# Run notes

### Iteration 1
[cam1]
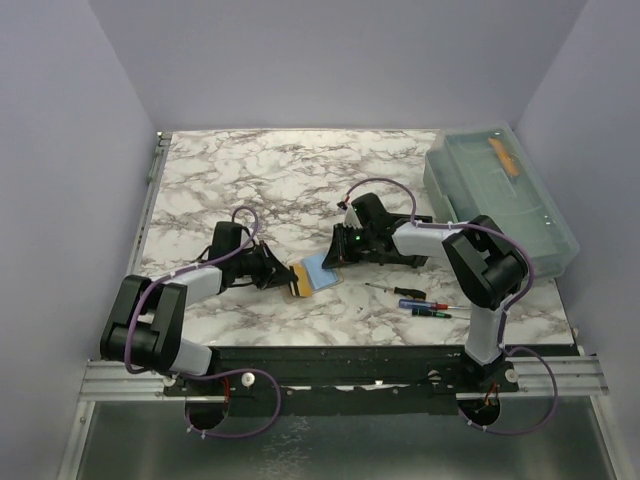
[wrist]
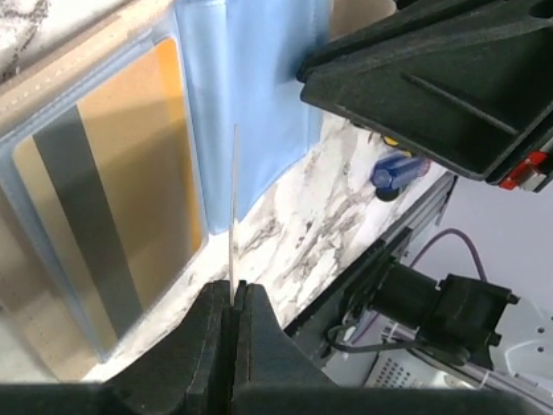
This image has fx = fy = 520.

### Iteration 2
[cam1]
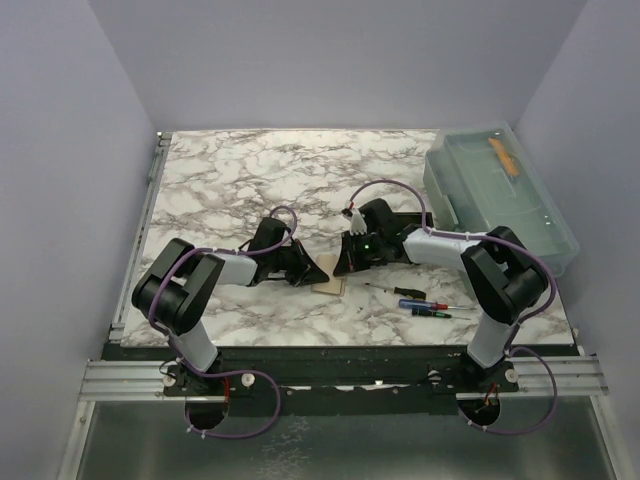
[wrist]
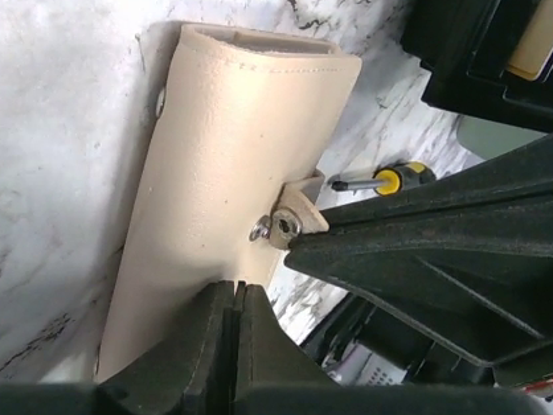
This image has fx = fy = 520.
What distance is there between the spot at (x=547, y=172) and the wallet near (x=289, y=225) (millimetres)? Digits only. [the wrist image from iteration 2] 71
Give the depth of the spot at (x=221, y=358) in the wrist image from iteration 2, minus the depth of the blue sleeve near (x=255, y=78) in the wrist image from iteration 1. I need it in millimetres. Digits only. -72
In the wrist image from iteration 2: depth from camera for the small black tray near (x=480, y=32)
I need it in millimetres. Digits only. 184
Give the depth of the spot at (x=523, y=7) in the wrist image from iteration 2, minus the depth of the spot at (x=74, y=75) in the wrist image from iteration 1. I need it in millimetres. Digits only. 69
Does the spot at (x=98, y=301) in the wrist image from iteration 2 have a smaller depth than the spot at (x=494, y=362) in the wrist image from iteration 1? yes
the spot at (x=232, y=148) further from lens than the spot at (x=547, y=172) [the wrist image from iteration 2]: no
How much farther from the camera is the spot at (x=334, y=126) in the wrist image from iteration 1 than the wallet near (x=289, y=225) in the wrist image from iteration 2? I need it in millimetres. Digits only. 133
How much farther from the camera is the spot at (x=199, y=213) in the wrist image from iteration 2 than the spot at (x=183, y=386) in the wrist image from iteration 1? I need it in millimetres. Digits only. 40
